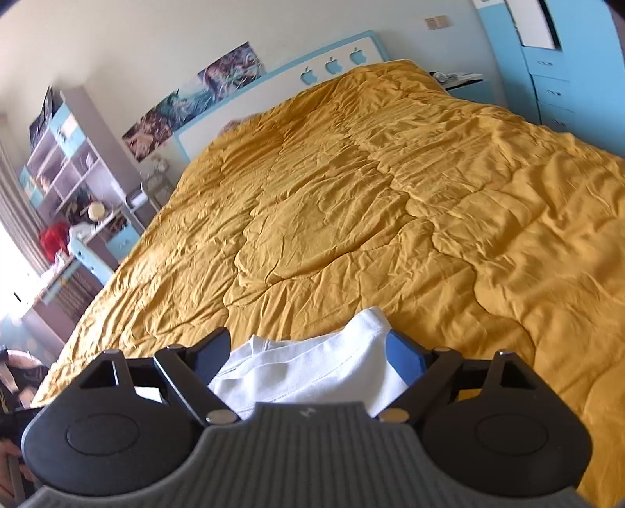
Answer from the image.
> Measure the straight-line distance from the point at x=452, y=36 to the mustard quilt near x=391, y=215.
Estimated: 1.890 metres.
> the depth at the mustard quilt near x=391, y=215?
Around 0.438 metres.
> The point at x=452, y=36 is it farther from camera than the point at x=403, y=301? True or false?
true
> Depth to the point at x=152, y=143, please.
Its depth is about 1.882 metres.
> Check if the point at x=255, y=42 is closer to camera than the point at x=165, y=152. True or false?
true
